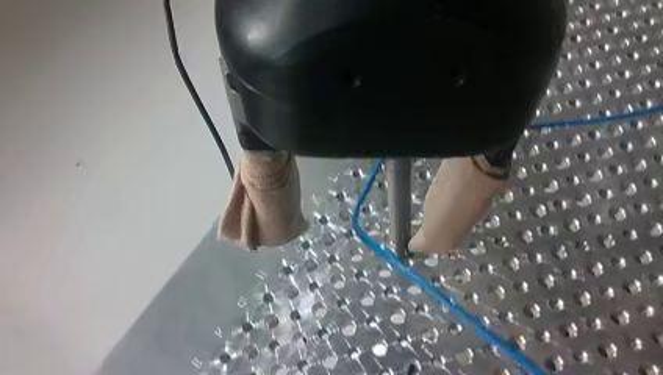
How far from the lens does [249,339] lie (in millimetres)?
271

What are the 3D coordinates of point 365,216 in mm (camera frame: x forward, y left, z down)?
(302, -18, 9)

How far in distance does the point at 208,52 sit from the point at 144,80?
0.057 m

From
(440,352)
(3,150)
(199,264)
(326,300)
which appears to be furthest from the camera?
(3,150)

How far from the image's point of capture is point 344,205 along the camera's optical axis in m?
0.307

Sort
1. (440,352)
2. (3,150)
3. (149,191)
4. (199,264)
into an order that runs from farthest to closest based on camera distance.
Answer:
(3,150) > (149,191) > (199,264) > (440,352)

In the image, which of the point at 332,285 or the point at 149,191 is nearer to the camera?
the point at 332,285

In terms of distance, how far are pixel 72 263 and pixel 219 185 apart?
0.107m

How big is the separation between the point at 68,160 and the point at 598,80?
1.272 ft

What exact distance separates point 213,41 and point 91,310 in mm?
239

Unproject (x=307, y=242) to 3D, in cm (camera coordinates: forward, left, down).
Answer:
(29.8, 1.9, 2.6)

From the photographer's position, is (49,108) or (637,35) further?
(49,108)

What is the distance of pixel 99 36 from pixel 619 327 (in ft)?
1.493

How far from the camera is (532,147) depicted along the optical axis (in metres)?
0.312

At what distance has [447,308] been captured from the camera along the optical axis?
0.266m

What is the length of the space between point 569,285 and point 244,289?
0.186m

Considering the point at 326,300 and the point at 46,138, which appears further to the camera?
the point at 46,138

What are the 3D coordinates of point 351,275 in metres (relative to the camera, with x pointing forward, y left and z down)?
(0.283, -0.008, 0.044)

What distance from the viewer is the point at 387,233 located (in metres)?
0.293

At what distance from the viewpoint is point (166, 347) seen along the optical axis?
0.903 feet

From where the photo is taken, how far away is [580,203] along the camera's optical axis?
29.0 centimetres

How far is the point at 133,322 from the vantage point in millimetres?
285

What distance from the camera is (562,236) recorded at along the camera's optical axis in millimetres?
279
